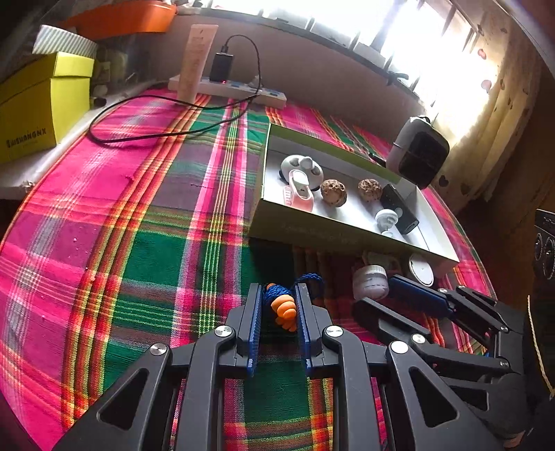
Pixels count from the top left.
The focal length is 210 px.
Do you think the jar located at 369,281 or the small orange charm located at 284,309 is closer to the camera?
The small orange charm.
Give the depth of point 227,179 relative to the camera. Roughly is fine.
About 19 cm.
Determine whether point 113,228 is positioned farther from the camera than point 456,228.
No.
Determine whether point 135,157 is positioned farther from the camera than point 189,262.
Yes.
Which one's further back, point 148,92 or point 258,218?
Point 148,92.
